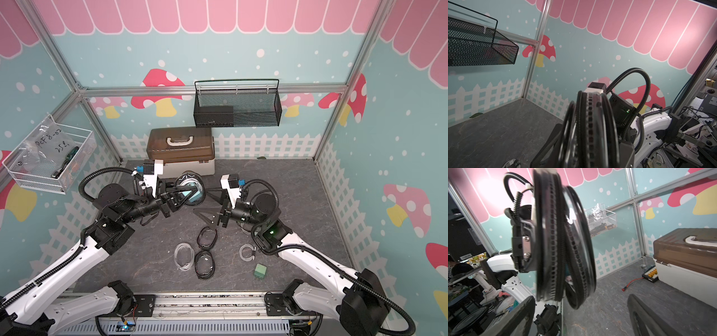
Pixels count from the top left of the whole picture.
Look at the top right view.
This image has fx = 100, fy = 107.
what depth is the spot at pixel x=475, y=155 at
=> 15.6 in
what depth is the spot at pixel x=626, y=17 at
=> 23.9 in
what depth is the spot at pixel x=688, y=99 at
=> 23.1 in
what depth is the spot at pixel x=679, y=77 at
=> 23.5 in
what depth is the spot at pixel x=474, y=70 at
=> 19.1 in
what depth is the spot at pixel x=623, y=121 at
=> 9.1 in
